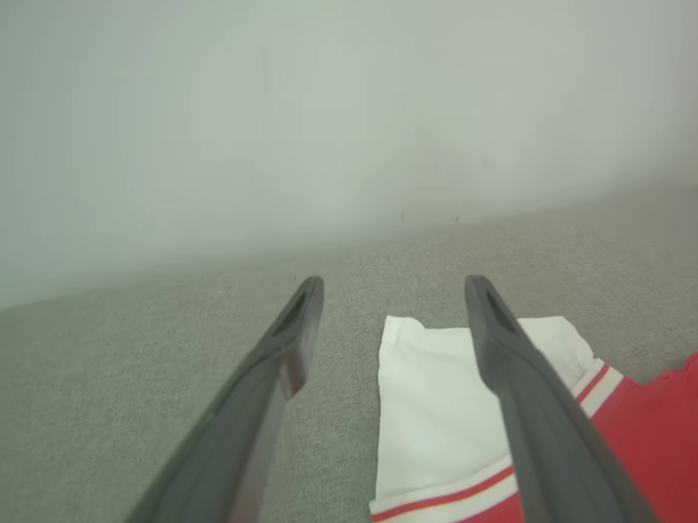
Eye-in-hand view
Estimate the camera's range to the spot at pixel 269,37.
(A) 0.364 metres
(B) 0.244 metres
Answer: (A) 0.364 metres
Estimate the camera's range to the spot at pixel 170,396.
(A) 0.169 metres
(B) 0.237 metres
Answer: (B) 0.237 metres
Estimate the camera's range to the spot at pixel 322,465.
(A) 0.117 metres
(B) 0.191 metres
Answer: (B) 0.191 metres
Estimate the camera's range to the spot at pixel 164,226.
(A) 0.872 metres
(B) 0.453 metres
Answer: (B) 0.453 metres
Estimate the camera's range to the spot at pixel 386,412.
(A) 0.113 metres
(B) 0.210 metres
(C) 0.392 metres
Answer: (B) 0.210 metres
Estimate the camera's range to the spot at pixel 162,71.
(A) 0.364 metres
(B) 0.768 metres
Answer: (A) 0.364 metres
